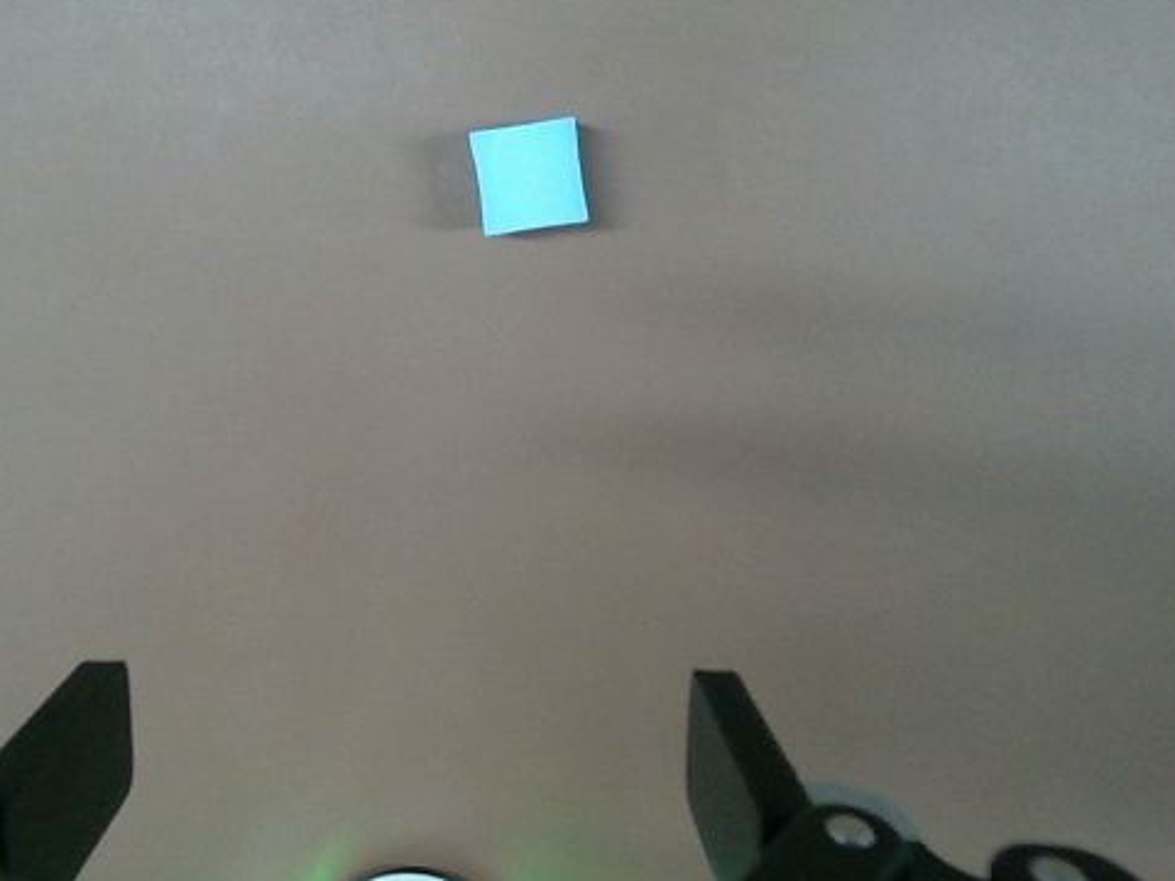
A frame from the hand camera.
* **the light blue block at <527, 177> grasp width:** 6.2 cm
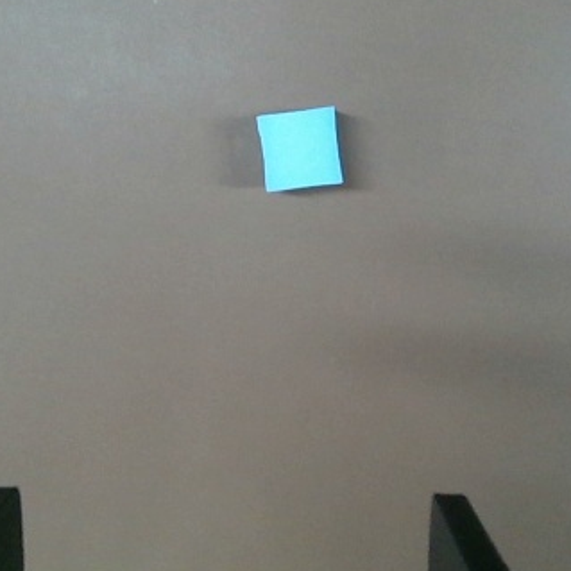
* **the blue block at <299, 149> grasp width:** 6.3 cm
